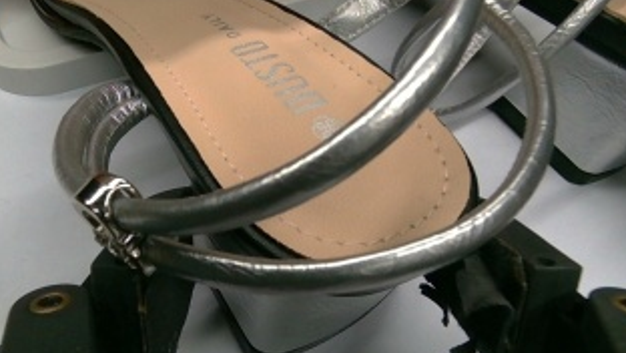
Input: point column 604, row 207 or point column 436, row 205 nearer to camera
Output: Point column 436, row 205
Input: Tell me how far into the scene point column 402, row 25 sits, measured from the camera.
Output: Around 207 millimetres
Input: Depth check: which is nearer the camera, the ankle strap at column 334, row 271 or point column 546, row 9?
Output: The ankle strap at column 334, row 271
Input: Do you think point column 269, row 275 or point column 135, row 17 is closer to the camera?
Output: Point column 269, row 275
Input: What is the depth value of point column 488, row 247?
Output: Around 78 millimetres
